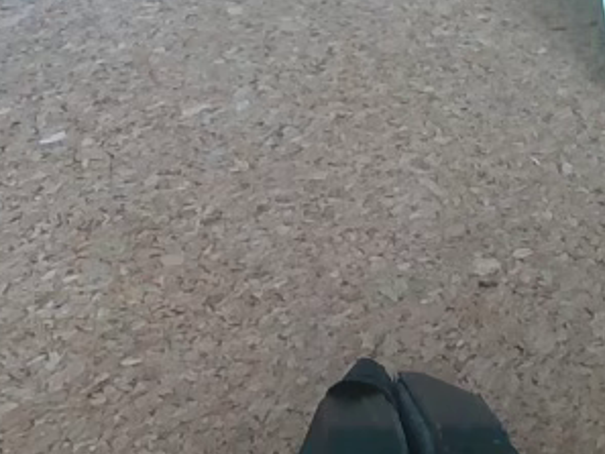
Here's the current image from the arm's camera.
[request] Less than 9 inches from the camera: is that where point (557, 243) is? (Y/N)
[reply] Y
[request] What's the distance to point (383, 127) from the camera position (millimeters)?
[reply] Roughly 147 millimeters.
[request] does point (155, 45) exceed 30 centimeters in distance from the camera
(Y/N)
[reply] N
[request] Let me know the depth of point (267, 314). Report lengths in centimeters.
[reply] 11.4 centimeters or so.
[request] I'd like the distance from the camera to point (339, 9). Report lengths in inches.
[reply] 6.9 inches, roughly.
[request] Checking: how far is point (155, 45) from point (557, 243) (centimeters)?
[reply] It comes to 8.7 centimeters.
